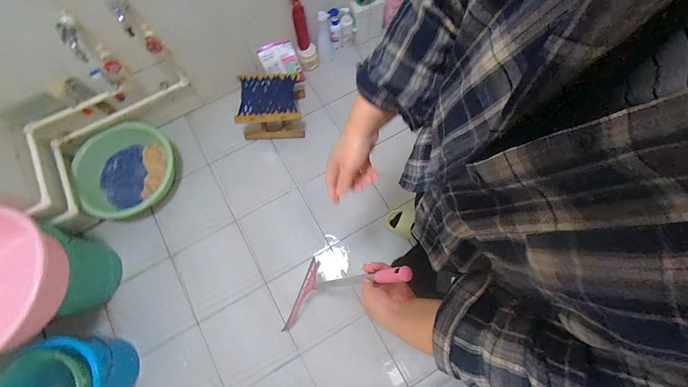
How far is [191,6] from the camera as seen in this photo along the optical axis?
44.44 inches

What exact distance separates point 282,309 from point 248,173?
25.24 inches

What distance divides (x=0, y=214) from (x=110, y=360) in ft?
2.136

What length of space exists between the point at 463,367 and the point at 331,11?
1.624 metres

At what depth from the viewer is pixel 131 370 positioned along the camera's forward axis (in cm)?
119.9

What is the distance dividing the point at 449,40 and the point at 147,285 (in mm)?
1521

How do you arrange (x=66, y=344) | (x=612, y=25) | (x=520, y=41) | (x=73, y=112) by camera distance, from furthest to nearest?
(x=73, y=112)
(x=66, y=344)
(x=520, y=41)
(x=612, y=25)

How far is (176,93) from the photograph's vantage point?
1412 mm

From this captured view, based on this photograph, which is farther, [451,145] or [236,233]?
[236,233]

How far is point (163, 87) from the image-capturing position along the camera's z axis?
52.80 inches

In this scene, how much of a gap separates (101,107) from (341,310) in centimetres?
131.6

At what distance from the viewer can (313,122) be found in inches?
60.43

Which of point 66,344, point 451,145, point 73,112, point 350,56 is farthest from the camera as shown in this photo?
point 350,56

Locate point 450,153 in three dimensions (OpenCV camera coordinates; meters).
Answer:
(0.114, -0.042, 0.318)

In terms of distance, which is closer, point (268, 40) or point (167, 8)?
point (167, 8)

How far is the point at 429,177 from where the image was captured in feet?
1.245

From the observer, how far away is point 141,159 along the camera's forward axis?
1.408 m

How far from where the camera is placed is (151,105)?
138.4 centimetres

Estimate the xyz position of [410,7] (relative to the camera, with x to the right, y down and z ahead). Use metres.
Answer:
(0.082, -0.232, 0.373)

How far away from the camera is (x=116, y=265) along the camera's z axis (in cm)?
134.3

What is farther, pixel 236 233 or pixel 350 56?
pixel 350 56

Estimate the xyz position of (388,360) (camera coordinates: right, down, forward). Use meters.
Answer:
(0.181, 0.674, 1.207)

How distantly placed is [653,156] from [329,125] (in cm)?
144.3
